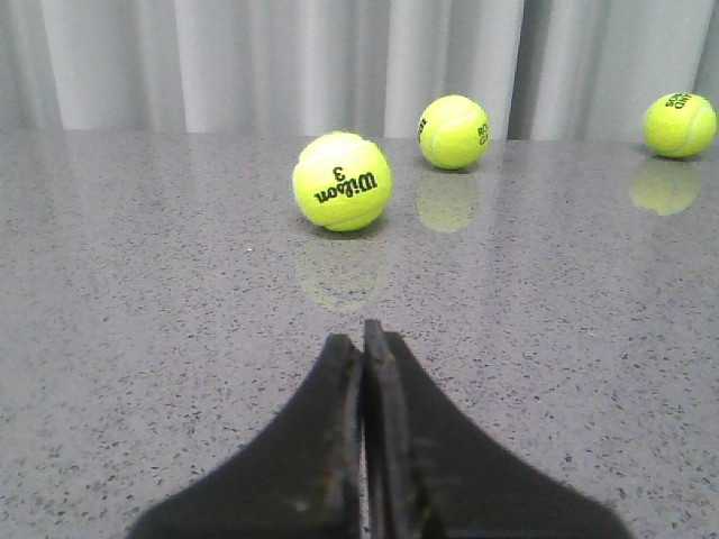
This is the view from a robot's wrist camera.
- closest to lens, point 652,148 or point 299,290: point 299,290
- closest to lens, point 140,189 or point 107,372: point 107,372
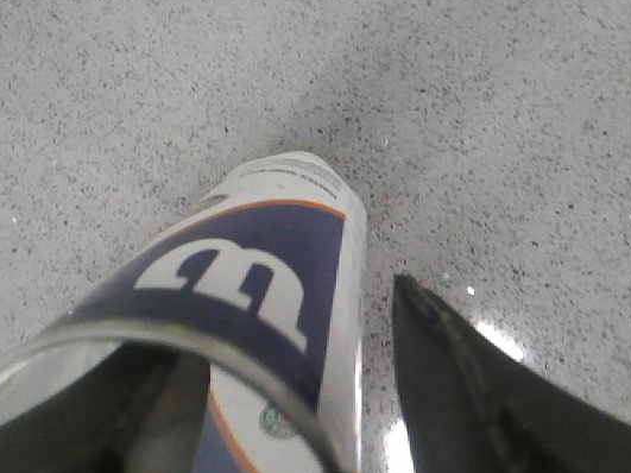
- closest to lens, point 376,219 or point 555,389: point 555,389
